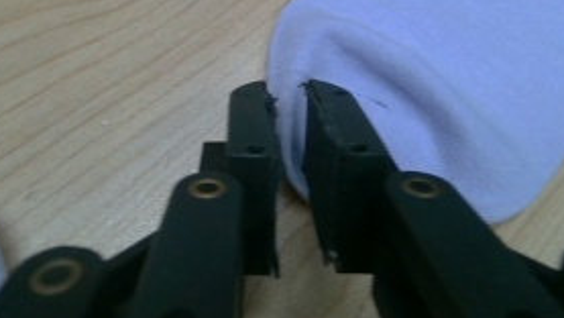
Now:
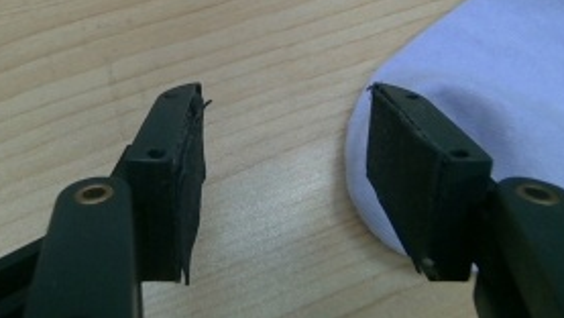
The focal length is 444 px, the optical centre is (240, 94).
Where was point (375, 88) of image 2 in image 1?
on the gripper
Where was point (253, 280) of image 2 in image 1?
out of view
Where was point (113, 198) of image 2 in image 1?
on the gripper
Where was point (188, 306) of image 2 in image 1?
out of view
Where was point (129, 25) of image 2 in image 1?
out of view
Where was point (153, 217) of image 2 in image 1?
on the gripper
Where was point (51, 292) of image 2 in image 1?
on the gripper
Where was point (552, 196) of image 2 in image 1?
on the gripper
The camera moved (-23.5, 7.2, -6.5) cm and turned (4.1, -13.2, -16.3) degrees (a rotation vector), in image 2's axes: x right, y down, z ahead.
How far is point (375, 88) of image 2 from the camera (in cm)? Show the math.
Match in image 1: it moves with the camera, so can't triangulate
Depth ~ 9.9 cm
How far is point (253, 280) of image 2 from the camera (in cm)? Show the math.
Match in image 1: out of view, so can't triangulate
Depth ~ 12.2 cm
